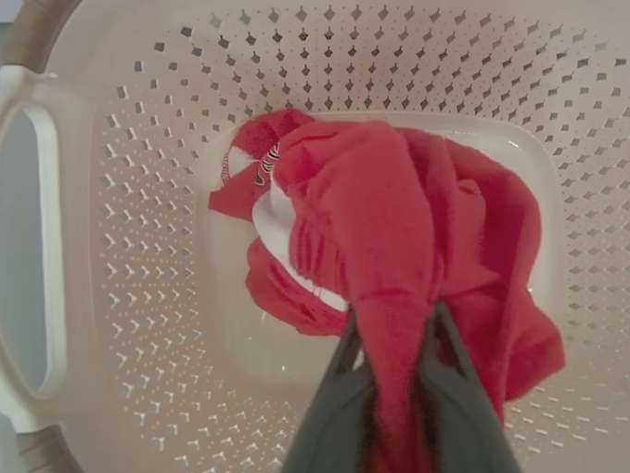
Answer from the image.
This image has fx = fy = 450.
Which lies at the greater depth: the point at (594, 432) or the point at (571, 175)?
The point at (571, 175) is farther.
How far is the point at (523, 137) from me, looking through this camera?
Around 0.239 meters.
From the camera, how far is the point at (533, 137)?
The point at (533, 137) sits about 0.234 meters away.
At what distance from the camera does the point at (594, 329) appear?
The point at (594, 329) sits about 0.191 meters away.
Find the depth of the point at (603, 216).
I'd say 0.194 meters.
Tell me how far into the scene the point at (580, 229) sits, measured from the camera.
Roughly 0.206 meters from the viewpoint.
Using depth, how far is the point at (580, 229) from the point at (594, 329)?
roughly 0.050 meters
